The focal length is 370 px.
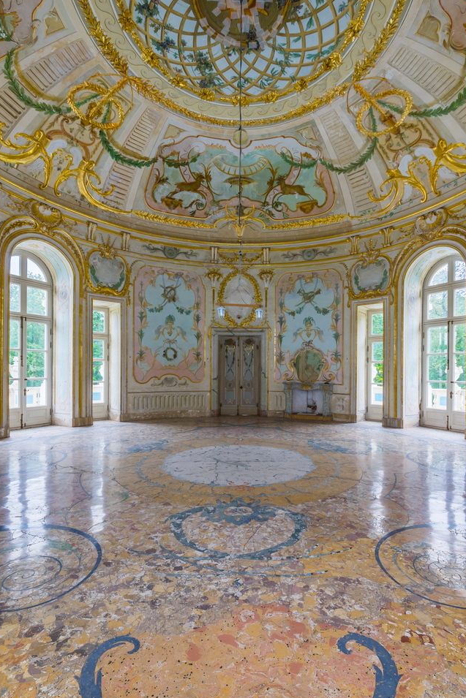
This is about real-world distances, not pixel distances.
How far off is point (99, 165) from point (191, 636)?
9612 mm

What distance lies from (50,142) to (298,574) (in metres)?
8.94

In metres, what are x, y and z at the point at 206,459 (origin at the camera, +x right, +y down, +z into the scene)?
(-0.41, 1.73, 5.70)

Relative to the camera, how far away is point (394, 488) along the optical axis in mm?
4235

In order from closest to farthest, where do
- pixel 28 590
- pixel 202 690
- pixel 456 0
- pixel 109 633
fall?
pixel 202 690
pixel 109 633
pixel 28 590
pixel 456 0

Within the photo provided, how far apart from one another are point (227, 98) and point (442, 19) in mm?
3887

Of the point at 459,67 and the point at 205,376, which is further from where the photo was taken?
the point at 205,376

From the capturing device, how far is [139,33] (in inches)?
260

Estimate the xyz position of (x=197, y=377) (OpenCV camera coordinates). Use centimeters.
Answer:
(-107, 89, 1106)

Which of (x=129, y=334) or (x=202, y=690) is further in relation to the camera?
(x=129, y=334)

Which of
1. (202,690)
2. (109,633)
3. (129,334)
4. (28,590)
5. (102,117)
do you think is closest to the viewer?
(202,690)

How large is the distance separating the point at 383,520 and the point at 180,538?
1.82 metres

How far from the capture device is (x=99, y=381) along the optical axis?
10191 mm

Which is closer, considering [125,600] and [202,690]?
[202,690]

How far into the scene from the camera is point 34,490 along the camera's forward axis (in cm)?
416

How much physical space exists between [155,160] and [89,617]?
9.73 metres

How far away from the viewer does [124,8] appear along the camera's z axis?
20.3 ft

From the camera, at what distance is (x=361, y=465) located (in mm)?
5315

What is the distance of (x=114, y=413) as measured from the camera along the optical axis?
32.9ft

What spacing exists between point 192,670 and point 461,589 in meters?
1.72

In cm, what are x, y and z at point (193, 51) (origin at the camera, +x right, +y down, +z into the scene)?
(-71, -528, 700)

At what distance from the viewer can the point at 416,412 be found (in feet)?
30.5

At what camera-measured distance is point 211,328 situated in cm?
1124
